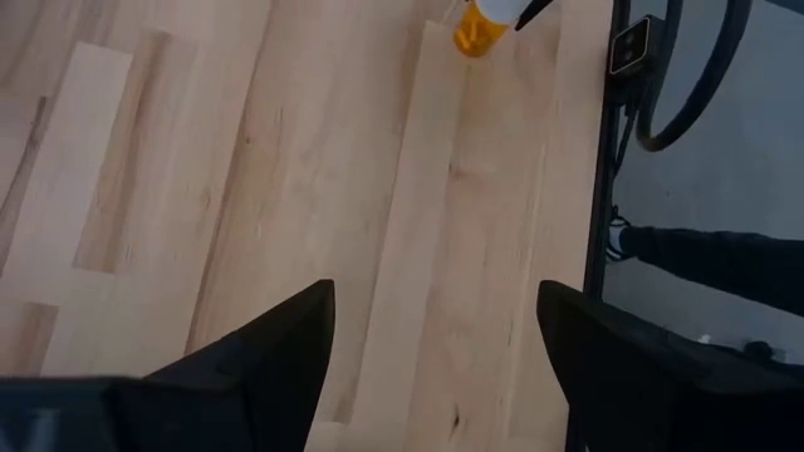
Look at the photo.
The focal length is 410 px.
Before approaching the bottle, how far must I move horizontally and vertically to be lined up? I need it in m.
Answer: 0.050 m right, 0.098 m up
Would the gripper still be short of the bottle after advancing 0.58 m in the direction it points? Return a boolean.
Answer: false
